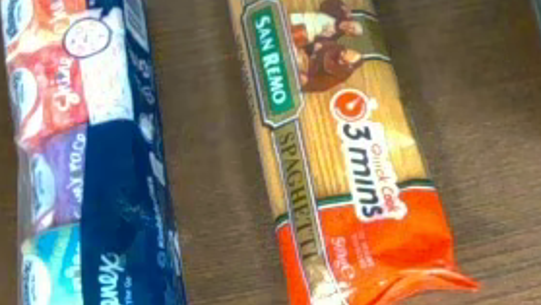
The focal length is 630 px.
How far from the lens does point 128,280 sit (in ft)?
1.00

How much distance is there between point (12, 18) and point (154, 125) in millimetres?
104

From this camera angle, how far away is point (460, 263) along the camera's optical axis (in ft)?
1.04

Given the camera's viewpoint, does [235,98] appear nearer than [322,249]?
No

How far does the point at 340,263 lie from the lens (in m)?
0.29

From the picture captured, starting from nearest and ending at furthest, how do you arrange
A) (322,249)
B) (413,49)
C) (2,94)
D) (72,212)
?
(322,249)
(72,212)
(413,49)
(2,94)

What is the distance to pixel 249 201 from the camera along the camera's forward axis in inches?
14.27

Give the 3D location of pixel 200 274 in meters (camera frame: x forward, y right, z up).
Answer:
(0.355, -0.038, -0.068)

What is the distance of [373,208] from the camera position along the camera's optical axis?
30.5 cm

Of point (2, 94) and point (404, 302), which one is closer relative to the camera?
point (404, 302)

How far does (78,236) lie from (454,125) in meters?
0.21

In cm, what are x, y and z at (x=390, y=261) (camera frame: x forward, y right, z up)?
(29.1, 5.7, -5.1)

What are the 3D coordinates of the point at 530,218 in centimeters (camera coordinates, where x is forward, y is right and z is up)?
(31.6, 13.5, -3.4)

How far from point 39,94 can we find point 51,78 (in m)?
0.01

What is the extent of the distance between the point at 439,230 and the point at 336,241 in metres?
0.05

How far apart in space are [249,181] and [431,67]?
0.12 m

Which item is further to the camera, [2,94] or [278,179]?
[2,94]

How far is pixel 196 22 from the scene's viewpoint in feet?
1.36

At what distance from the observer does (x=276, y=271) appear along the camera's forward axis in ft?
1.13

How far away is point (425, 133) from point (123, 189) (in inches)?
6.49

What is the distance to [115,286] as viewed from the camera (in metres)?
0.30

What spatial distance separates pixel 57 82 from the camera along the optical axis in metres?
0.35

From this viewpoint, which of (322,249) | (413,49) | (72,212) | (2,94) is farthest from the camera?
(2,94)
